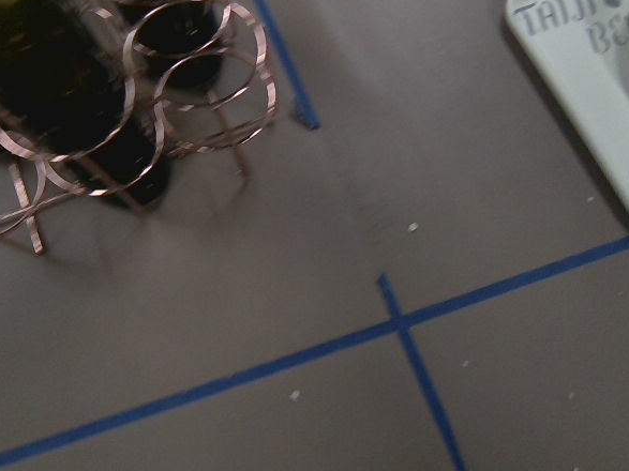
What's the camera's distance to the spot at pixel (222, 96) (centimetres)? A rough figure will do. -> About 42 centimetres
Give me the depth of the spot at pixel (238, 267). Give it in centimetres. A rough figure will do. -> About 38 centimetres
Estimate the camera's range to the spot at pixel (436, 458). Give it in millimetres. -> About 350 millimetres
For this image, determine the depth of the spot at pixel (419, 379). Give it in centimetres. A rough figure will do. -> About 36 centimetres
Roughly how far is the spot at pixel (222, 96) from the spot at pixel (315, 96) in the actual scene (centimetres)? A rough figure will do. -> About 8 centimetres
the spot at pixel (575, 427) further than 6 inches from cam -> Yes
